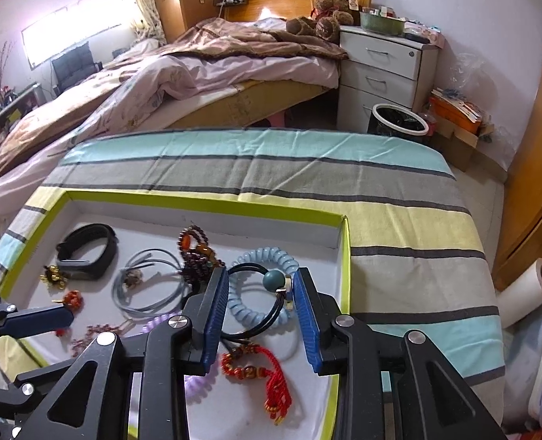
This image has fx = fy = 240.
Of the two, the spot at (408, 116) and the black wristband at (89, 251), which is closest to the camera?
The black wristband at (89, 251).
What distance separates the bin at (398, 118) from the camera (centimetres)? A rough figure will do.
87 cm.
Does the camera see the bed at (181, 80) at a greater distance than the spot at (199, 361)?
Yes.
